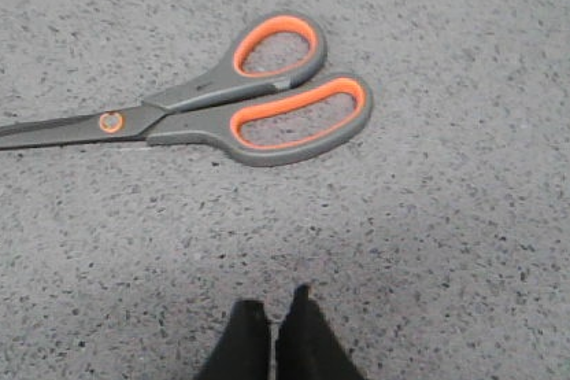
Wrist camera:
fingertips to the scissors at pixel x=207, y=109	20.3 cm
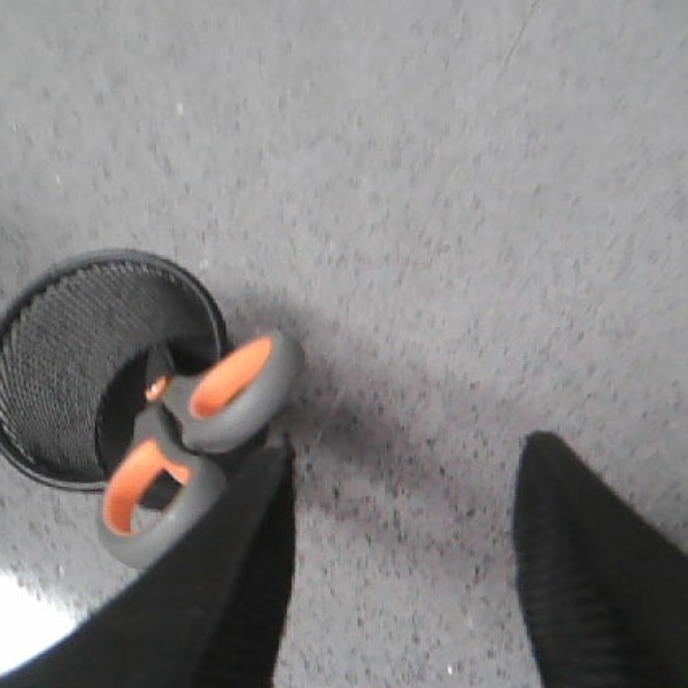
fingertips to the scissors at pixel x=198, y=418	12.7 cm
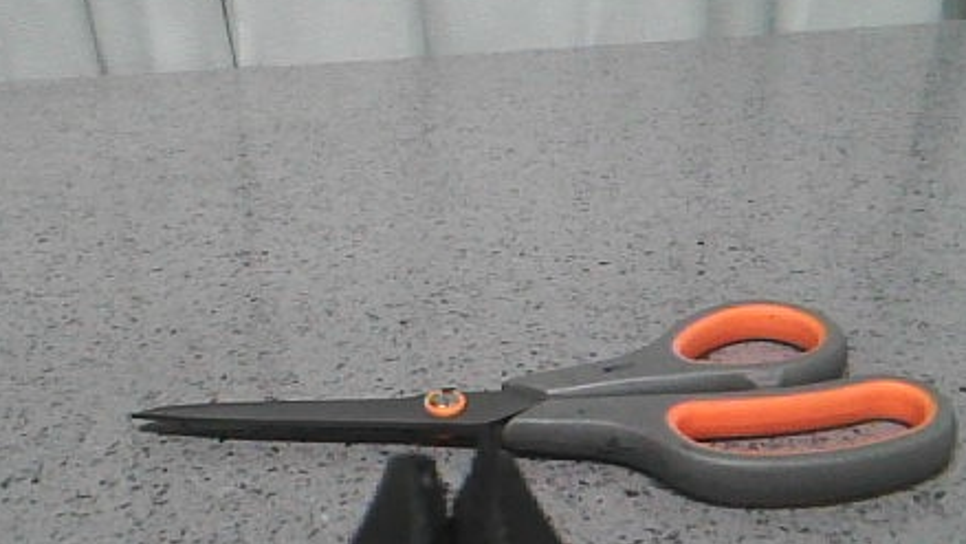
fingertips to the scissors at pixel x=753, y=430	16.7 cm
